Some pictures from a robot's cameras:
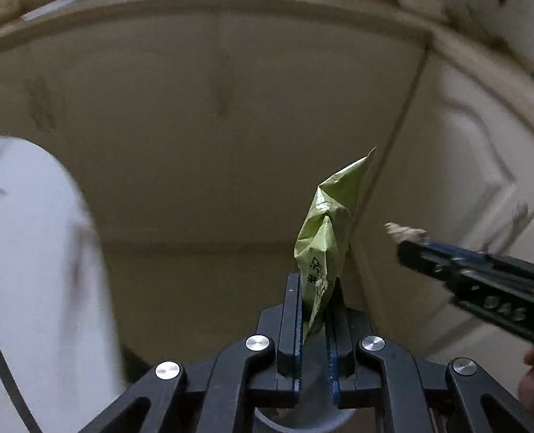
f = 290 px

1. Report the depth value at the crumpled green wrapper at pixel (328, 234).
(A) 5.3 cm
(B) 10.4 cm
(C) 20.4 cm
(B)
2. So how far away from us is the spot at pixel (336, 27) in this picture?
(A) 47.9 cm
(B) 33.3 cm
(A)
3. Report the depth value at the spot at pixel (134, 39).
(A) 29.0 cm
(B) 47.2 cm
(B)
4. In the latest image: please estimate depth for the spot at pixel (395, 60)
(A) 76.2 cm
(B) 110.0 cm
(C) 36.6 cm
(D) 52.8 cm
(D)
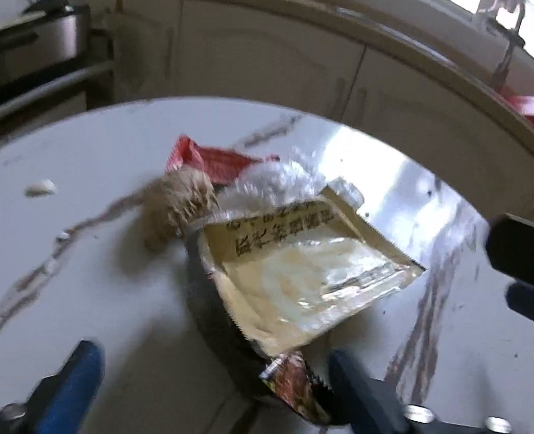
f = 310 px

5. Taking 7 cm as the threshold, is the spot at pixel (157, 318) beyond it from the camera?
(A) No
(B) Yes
(B)
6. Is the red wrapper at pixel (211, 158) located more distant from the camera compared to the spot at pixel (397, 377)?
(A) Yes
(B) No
(A)
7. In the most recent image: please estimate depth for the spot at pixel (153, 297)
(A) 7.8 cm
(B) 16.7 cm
(B)
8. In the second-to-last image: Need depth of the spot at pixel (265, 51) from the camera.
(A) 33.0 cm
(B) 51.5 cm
(B)
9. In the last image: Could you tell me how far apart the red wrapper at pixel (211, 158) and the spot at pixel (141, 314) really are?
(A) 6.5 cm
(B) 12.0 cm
(B)
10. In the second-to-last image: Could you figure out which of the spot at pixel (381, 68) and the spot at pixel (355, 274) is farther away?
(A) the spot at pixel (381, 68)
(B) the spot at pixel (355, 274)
(B)
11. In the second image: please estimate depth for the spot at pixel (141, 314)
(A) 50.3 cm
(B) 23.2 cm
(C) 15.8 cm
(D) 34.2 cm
(C)
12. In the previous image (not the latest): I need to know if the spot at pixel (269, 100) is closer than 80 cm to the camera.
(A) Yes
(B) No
(A)
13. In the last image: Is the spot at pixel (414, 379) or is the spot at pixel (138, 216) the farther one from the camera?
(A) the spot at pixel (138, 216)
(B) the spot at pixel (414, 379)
(A)
